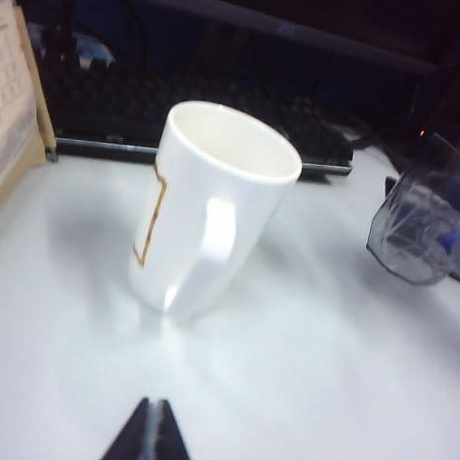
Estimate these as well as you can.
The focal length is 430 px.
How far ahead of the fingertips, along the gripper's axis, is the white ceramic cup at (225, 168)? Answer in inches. About 5.6 in.
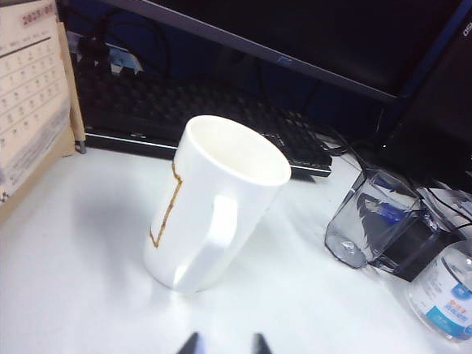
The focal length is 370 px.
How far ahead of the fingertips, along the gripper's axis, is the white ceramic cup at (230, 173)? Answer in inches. About 5.6 in.
